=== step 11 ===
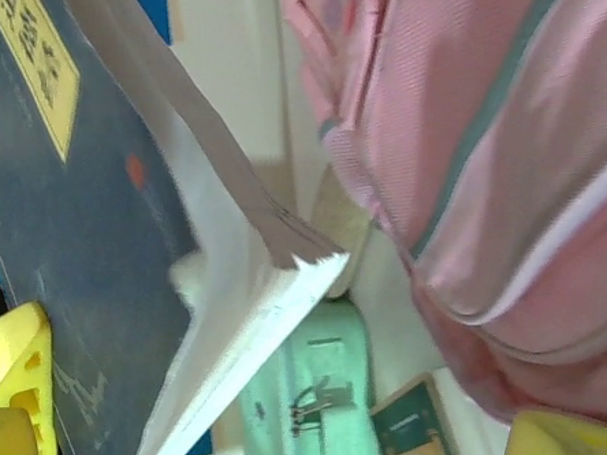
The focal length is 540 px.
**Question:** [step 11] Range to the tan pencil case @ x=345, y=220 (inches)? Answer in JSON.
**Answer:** {"estimate_in": 18.5}

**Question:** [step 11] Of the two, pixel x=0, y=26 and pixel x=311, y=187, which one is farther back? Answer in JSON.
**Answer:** {"estimate": "pixel x=311, y=187"}

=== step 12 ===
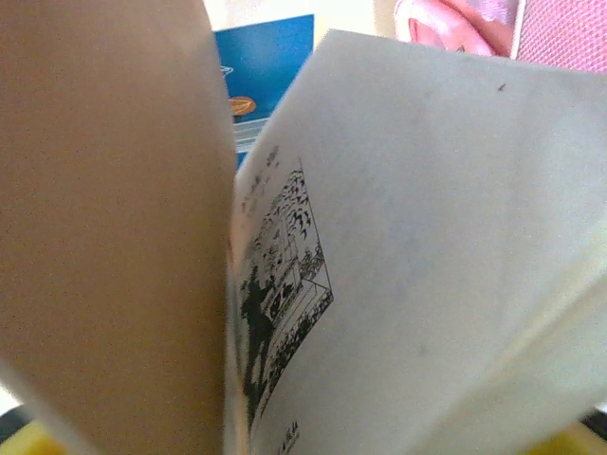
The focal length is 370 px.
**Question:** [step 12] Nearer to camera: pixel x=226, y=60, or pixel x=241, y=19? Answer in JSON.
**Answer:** {"estimate": "pixel x=241, y=19"}

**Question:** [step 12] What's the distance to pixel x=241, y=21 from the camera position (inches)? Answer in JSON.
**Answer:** {"estimate_in": 18.1}

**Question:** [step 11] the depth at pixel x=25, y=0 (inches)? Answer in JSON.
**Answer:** {"estimate_in": 6.2}

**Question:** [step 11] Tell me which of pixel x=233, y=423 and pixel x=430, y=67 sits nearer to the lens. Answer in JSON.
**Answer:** {"estimate": "pixel x=430, y=67"}

